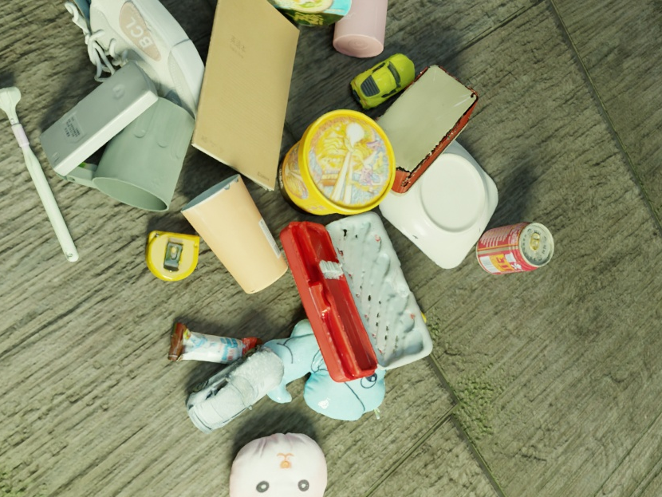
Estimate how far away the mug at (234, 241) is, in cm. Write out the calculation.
Edge pixels: (208, 188), (267, 287)
Physical size ≈ 13.2 cm
Size in the image = sqrt((267 - 208)^2 + (287 - 188)^2) = 115 px
Focal length ≈ 730 px
Depth = focal length * physical size / size in the image = 730 * 13.2 / 115 = 83.8 cm
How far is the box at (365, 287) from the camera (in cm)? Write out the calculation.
Edge pixels: (308, 221), (364, 377)
Physical size ≈ 20.1 cm
Size in the image = sqrt((364 - 308)^2 + (377 - 221)^2) = 166 px
Depth = focal length * physical size / size in the image = 730 * 20.1 / 166 = 88.4 cm
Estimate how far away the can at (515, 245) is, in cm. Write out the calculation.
Edge pixels: (476, 254), (554, 244)
Physical size ≈ 11.0 cm
Size in the image = sqrt((554 - 476)^2 + (254 - 244)^2) = 79 px
Depth = focal length * physical size / size in the image = 730 * 11.0 / 79 = 101.6 cm
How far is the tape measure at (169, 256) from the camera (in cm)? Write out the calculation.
Edge pixels: (145, 256), (198, 256)
Physical size ≈ 6.0 cm
Size in the image = 198 - 145 = 53 px
Depth = focal length * physical size / size in the image = 730 * 6.0 / 53 = 82.6 cm
